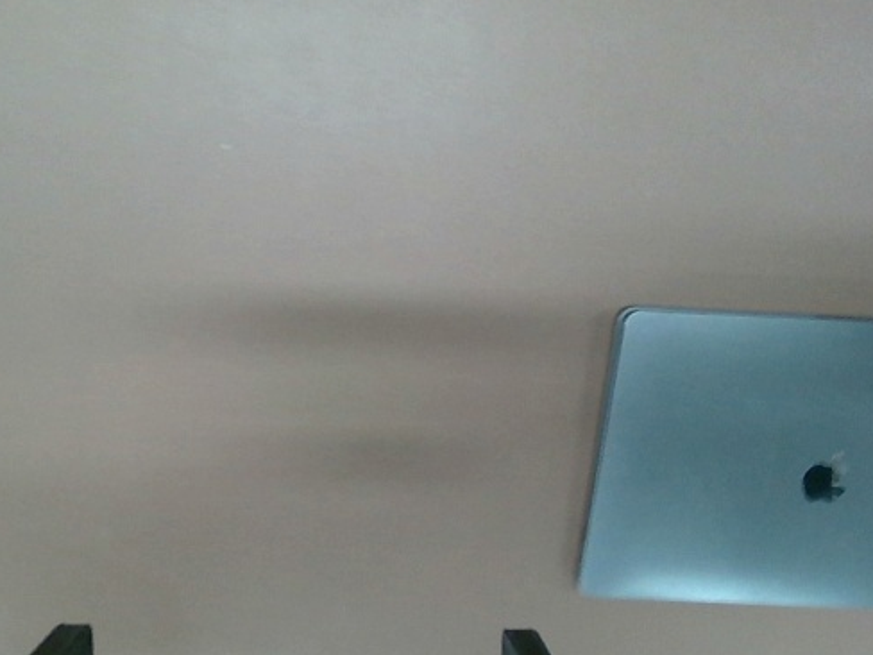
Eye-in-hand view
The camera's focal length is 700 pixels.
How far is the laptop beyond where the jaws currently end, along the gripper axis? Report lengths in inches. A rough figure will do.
12

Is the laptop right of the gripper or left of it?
right

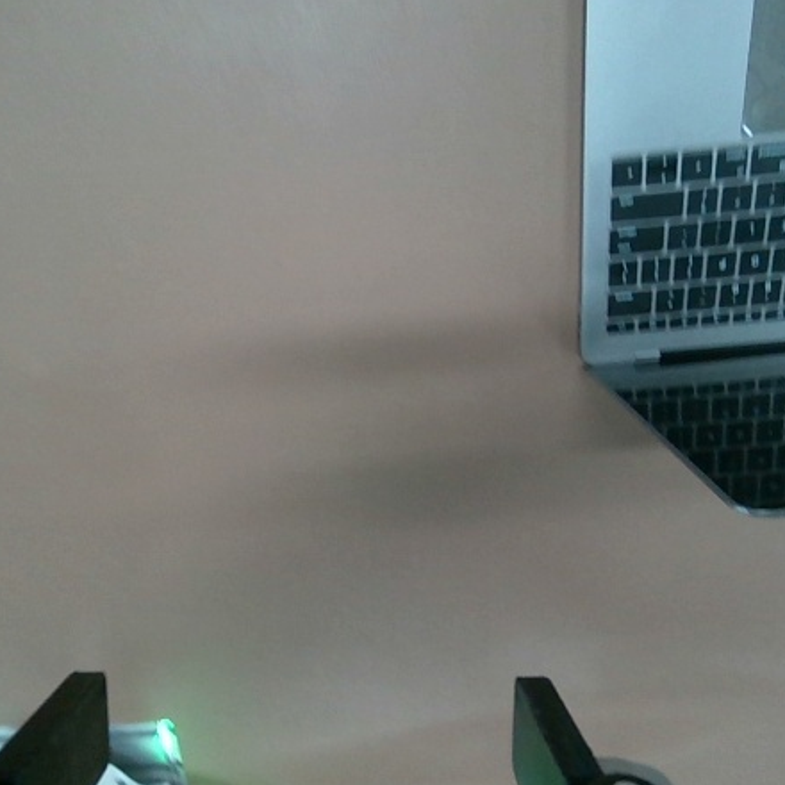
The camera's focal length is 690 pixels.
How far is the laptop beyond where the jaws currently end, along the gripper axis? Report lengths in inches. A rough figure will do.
9

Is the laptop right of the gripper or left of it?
right

